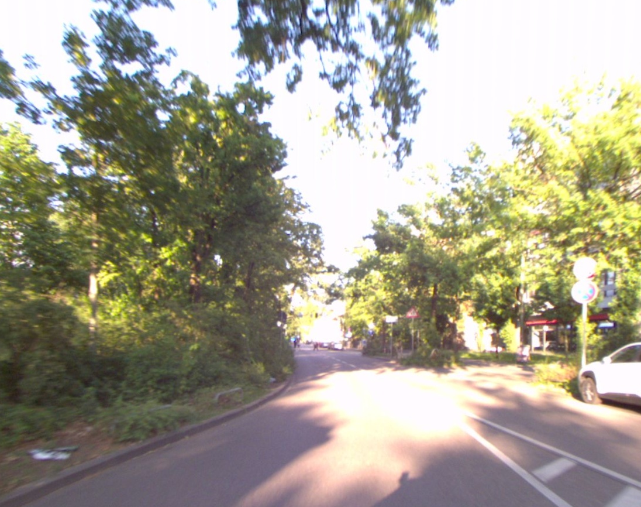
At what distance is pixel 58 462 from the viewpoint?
20.8 feet

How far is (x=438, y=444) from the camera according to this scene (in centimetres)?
792

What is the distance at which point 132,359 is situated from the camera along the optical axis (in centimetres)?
1036

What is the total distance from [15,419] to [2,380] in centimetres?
81

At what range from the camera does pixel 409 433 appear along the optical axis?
886cm

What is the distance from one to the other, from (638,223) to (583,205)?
1334mm

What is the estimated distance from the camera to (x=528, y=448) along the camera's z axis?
7479 millimetres

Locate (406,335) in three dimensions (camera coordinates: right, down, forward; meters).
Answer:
(11.25, 11.03, 69.02)

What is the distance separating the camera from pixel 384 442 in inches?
320

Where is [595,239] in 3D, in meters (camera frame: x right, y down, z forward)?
(7.81, -0.32, 15.41)

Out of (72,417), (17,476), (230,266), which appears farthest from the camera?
(230,266)

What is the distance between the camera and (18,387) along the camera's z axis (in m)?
7.58

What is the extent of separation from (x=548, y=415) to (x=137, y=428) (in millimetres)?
8450

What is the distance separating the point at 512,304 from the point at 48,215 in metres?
31.2

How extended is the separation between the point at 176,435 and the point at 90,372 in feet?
8.40

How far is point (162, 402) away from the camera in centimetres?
977

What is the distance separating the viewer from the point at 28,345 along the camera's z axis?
28.6 feet

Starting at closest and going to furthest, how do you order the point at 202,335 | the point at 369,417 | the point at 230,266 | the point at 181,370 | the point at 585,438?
the point at 585,438
the point at 369,417
the point at 181,370
the point at 202,335
the point at 230,266

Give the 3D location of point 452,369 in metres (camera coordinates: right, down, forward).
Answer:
(6.76, 6.00, 26.50)

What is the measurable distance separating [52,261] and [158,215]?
821 inches

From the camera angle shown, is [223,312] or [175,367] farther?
[223,312]

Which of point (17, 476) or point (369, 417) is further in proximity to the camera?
point (369, 417)

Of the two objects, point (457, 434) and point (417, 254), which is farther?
point (417, 254)
